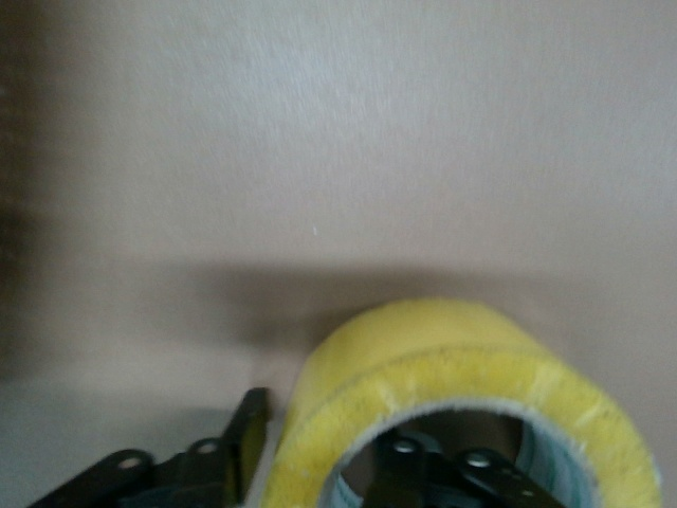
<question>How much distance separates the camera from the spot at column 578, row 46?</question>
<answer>around 14 cm</answer>
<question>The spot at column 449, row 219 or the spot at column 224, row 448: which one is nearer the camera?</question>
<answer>the spot at column 224, row 448</answer>
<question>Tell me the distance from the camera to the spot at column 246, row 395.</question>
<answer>around 15 cm</answer>
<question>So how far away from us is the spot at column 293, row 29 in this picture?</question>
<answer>around 14 cm</answer>
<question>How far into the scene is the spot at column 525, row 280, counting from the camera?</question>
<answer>around 15 cm</answer>
